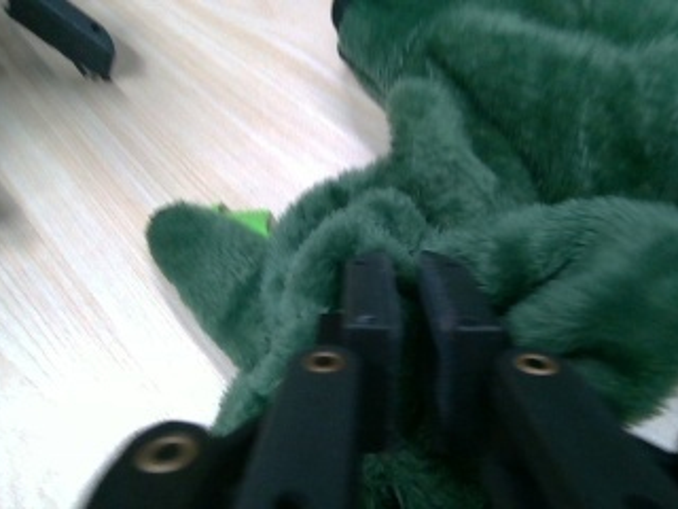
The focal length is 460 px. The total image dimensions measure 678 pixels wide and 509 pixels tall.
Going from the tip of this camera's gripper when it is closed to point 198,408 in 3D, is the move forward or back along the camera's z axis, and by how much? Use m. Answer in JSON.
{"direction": "forward", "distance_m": 0.019}

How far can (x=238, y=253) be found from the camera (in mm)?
127

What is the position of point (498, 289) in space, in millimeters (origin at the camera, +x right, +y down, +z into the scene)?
(31, 7, 89)

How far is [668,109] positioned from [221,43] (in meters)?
0.18

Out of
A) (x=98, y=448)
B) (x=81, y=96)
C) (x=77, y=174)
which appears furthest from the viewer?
(x=81, y=96)

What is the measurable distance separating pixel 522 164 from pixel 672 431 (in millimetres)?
69

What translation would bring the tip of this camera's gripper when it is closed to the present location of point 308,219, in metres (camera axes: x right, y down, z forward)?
(-0.021, -0.016, 0.010)

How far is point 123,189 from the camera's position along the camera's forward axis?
0.17m

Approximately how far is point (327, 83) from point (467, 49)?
8.1 centimetres

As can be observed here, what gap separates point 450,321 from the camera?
7.3 centimetres

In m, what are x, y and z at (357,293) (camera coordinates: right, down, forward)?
(0.003, 0.007, 0.082)

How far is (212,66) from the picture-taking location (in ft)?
0.66

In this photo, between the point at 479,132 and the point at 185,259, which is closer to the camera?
the point at 479,132

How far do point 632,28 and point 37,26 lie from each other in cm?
21.0

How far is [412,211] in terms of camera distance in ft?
0.35

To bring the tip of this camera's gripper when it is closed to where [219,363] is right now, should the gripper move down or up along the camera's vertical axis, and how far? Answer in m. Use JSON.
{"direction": "down", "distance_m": 0.025}

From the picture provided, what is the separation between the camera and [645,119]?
0.10m

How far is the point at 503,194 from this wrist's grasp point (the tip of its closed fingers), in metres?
0.03

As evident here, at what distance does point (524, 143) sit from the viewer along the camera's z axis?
0.10 metres

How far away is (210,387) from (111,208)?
8.0cm

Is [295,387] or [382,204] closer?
[295,387]

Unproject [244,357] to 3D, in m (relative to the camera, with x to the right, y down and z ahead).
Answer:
(-0.023, 0.025, 0.113)

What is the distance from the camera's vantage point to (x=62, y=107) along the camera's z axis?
19.9 cm

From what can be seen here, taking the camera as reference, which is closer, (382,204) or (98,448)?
(382,204)

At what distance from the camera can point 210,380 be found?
133 mm

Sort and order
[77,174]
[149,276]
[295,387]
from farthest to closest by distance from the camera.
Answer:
[77,174]
[149,276]
[295,387]

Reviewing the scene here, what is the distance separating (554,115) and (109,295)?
0.471ft
